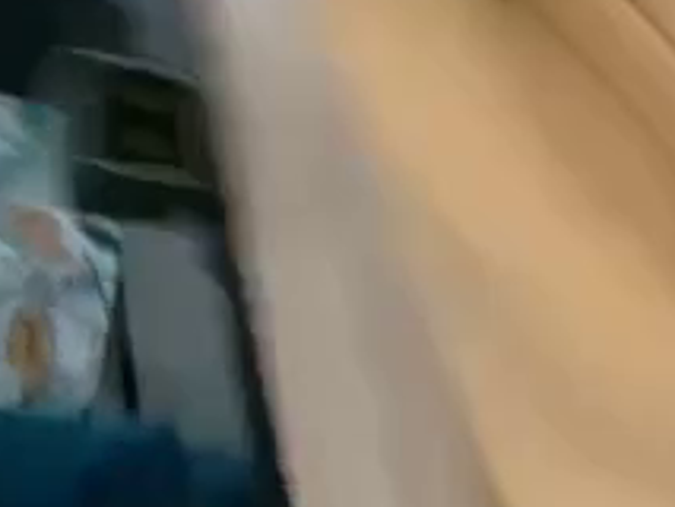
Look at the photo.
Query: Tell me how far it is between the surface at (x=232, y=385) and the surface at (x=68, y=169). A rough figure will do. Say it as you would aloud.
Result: eighty-four millimetres
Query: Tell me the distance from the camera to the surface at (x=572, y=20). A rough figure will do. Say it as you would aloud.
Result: two hundred twenty-six millimetres
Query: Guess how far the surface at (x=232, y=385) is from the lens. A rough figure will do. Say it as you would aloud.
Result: three hundred thirty-two millimetres
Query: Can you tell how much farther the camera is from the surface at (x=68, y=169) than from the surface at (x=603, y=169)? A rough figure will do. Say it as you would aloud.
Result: one hundred six millimetres
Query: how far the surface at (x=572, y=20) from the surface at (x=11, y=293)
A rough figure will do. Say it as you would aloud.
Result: two thousand one hundred ninety-two millimetres
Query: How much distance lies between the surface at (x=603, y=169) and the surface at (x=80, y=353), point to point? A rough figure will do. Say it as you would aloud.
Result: two thousand one hundred eighty millimetres
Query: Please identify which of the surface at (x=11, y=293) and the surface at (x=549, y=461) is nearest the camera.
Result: the surface at (x=549, y=461)
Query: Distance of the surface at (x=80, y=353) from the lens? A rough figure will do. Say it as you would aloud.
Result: two thousand two hundred eighty-seven millimetres
